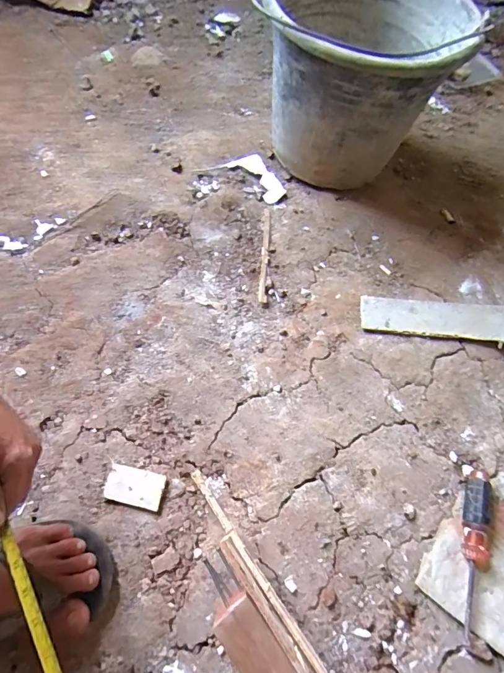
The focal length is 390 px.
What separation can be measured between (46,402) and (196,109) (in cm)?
68.8

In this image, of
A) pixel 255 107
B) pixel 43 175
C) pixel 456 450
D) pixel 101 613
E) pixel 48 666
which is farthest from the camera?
pixel 255 107

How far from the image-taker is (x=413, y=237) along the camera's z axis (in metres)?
0.720

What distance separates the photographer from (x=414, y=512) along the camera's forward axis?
518 mm

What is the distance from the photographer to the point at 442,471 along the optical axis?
543mm

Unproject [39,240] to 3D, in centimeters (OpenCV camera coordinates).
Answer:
(-36.1, -16.2, 66.6)

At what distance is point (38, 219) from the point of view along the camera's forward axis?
2.244 ft

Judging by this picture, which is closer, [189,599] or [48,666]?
[48,666]

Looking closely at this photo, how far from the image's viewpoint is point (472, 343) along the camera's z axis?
616 millimetres

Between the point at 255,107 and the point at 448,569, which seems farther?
the point at 255,107

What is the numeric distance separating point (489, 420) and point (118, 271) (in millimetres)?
623

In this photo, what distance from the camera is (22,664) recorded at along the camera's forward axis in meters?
0.438

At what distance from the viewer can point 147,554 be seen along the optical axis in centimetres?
48.4

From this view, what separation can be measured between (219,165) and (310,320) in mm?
369

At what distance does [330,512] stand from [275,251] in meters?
0.430

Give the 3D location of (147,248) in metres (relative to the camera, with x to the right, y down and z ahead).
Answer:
(-0.181, -0.151, 0.677)

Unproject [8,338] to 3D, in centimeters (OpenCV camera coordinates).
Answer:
(-36.9, 0.3, 59.4)

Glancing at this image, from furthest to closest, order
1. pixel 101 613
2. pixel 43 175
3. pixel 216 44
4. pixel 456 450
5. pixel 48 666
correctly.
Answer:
pixel 216 44, pixel 43 175, pixel 456 450, pixel 101 613, pixel 48 666

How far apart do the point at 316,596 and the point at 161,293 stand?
48.2 cm

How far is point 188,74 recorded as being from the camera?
914 mm

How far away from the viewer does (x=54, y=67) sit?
0.871 m

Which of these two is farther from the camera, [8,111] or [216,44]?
[216,44]

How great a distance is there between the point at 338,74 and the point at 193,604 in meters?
0.719
